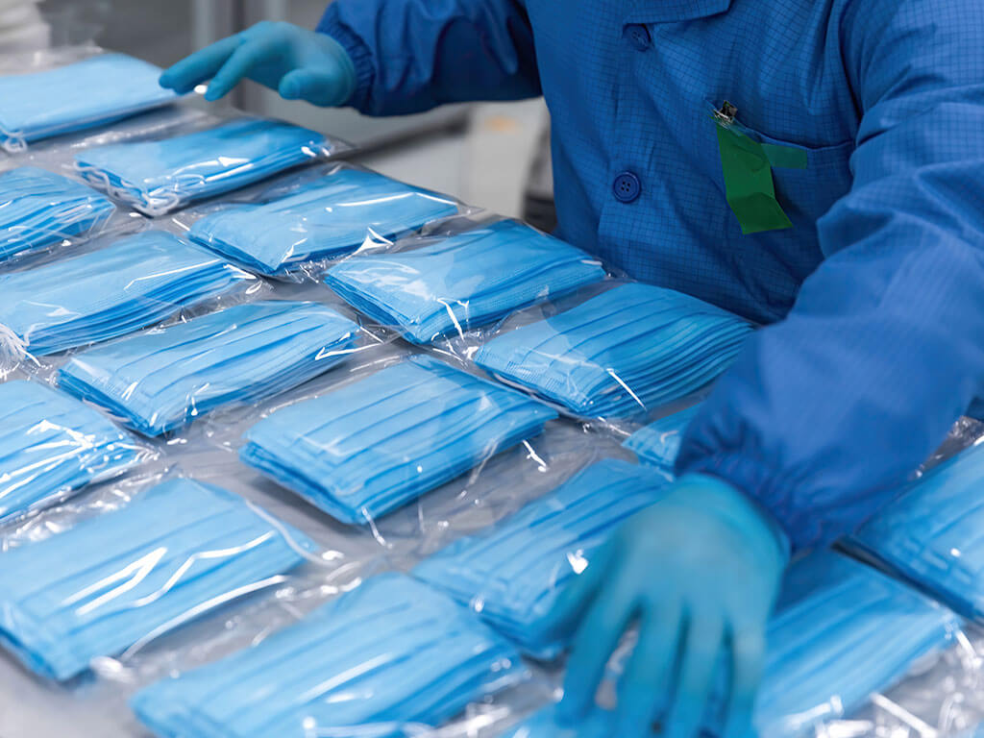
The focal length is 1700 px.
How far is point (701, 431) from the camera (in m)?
0.904
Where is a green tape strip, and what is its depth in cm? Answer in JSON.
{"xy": [750, 182], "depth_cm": 113.9}
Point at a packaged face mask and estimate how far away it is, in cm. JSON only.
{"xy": [391, 436], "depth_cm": 97.5}
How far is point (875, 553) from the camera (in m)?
0.942
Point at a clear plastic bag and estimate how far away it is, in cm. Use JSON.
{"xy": [315, 219], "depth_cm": 117.3}
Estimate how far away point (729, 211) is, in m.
1.176
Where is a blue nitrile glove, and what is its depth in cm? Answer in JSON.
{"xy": [271, 64], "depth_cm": 134.3}
